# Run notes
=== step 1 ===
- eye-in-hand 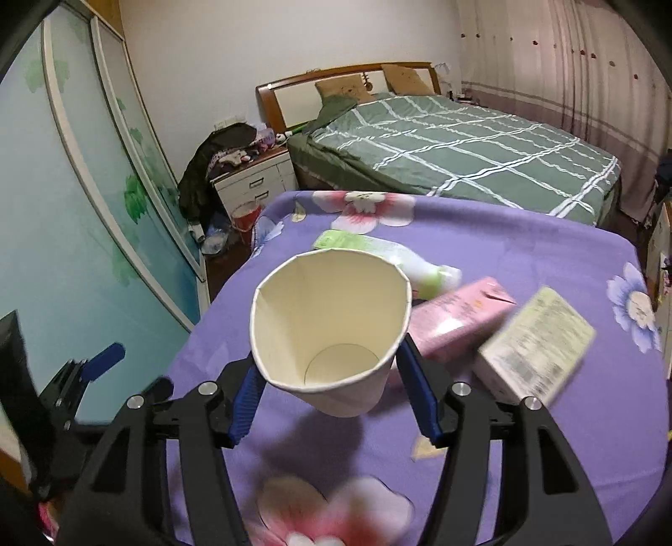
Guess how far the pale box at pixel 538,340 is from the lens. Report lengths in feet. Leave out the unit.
0.5
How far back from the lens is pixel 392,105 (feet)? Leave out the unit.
5.6
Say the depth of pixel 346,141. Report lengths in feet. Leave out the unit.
4.3
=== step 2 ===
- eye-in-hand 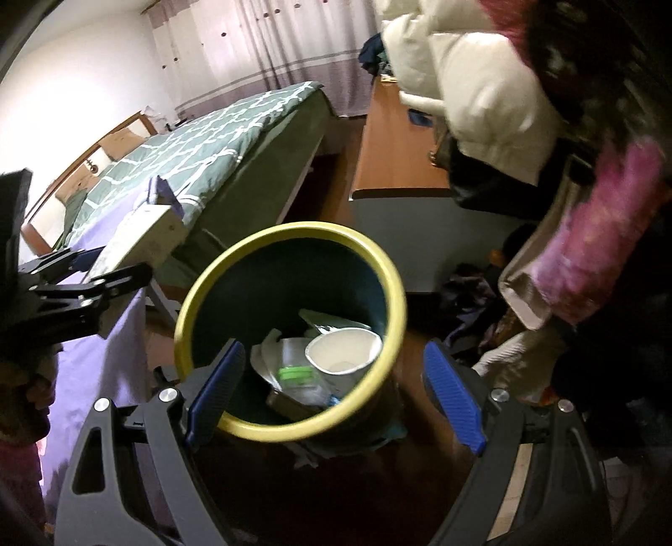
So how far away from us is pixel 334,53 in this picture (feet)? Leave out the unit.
6.2
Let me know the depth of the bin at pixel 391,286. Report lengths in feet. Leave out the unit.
0.7
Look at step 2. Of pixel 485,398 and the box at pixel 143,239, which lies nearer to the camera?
pixel 485,398
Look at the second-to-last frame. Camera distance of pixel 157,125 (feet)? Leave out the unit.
4.6
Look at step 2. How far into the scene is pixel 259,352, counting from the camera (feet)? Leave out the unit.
1.1
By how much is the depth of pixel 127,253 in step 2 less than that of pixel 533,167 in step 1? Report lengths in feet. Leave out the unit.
2.1
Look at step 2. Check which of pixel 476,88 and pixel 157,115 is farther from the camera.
pixel 157,115
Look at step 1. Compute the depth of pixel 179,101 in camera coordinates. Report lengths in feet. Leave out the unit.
4.6
